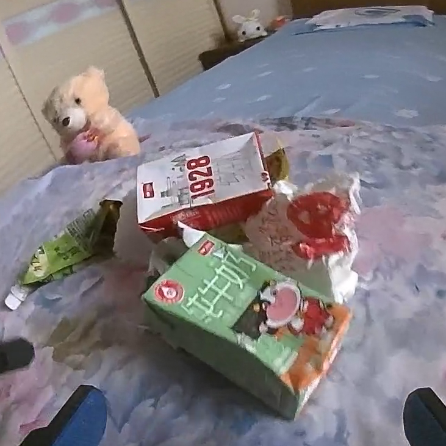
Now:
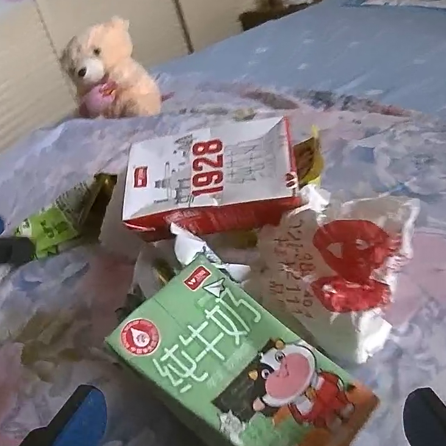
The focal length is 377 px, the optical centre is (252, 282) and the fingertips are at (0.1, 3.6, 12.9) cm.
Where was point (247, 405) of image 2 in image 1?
[255, 329]
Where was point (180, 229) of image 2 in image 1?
[185, 225]
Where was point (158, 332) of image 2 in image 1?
[182, 287]
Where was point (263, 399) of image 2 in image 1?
[266, 323]
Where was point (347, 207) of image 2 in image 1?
[308, 188]
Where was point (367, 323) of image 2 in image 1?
[338, 274]
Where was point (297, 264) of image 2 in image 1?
[278, 237]
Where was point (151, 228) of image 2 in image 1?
[161, 228]
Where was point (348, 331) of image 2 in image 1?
[322, 273]
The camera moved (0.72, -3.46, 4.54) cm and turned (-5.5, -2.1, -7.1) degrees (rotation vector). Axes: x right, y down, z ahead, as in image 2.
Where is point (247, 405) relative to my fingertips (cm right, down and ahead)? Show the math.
In image 1: (255, 329)
Lens distortion: small
Without the rotation = (255, 329) rotated by (5.5, 2.1, 7.1) degrees = (265, 294)
Disparity in y = 294 - 405 = -111 px
Pixels from centre = 294 - 282 = 12 px
Depth = (focal length * move down - pixels from centre * move ahead) / disparity = (377 * (-3.46) - 12 * 4.54) / (-111) = (-1304.42 - 54.48) / (-111) = -1358.9 / (-111) = 12.2 cm
Right of the camera = (x - centre x) * depth / focal length = (247 - 252) * 12.2 / 377 = -0.2 cm
Down from the camera = (y - centre y) * depth / focal length = (405 - 282) * 12.2 / 377 = 4.0 cm
From the fingertips = (right, down, depth) - fingertips = (-0.2, 4.0, 12.2) - (0.1, 3.6, 12.9) = (-0.3, 0.4, -0.7) cm
Between the fingers? yes
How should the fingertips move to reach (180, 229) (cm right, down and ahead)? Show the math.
In image 1: (185, 225)
Lens distortion: small
Without the rotation = (185, 225) rotated by (5.5, 2.1, 7.1) degrees = (208, 181)
Disparity in y = 181 - 229 = -48 px
Pixels from centre = 181 - 282 = -101 px
Depth = (focal length * move down - pixels from centre * move ahead) / disparity = (377 * (-3.46) - (-101) * 4.54) / (-48) = (-1304.42 - (-458.54)) / (-48) = -845.88 / (-48) = 17.6 cm
Right of the camera = (x - centre x) * depth / focal length = (180 - 252) * 17.6 / 377 = -3.4 cm
Down from the camera = (y - centre y) * depth / focal length = (229 - 282) * 17.6 / 377 = -2.5 cm
From the fingertips = (right, down, depth) - fingertips = (-3.4, -2.5, 17.6) - (0.1, 3.6, 12.9) = (-3.5, -6.1, 4.7) cm
Between the fingers? no
